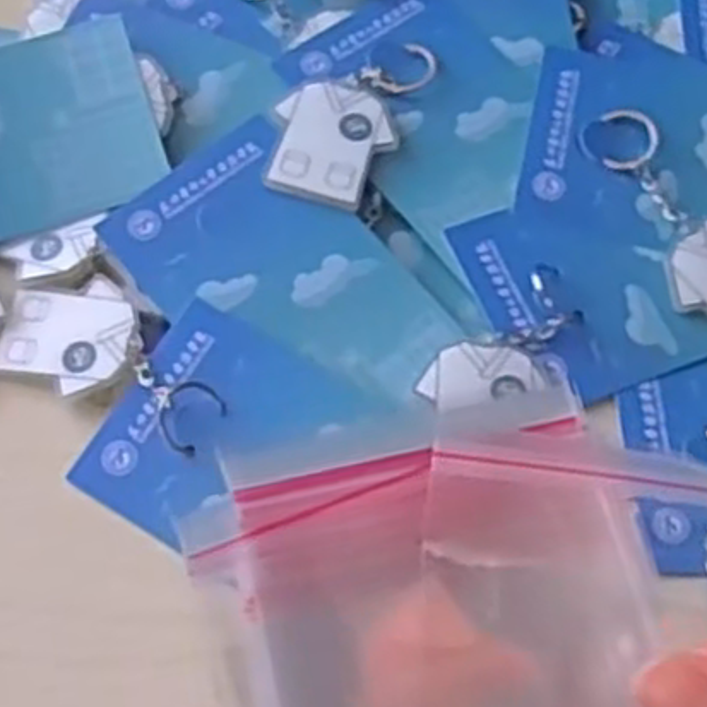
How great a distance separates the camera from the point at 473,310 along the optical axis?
0.424m

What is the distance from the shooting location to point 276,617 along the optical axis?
0.243m

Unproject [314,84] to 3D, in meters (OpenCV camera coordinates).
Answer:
(-0.016, -0.105, 0.451)

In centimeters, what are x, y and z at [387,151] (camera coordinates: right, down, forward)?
(1.3, -7.7, 44.3)

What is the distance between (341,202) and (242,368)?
0.075 meters

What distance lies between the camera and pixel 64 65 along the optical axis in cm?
44.8

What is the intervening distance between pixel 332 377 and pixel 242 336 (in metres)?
0.036

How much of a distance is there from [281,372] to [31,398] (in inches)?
3.53

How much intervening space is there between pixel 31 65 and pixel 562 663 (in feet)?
1.039

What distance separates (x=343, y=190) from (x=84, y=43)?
4.79 inches

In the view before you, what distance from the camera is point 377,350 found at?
0.414m

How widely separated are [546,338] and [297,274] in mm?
92

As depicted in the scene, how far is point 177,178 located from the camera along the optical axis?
437 millimetres

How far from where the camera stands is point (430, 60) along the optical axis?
0.460 meters

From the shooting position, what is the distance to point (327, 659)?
24.3 centimetres

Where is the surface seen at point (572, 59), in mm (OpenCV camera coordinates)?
(87, -118, 470)

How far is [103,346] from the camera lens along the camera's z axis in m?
0.410

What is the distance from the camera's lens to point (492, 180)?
1.464 feet
